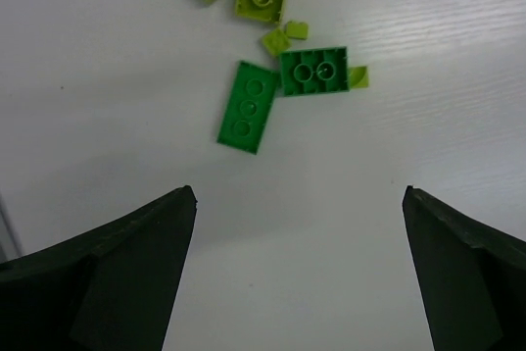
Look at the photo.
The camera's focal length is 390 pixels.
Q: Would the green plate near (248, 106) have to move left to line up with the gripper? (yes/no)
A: No.
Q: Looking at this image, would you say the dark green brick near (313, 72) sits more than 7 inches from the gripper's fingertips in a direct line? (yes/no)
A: No.
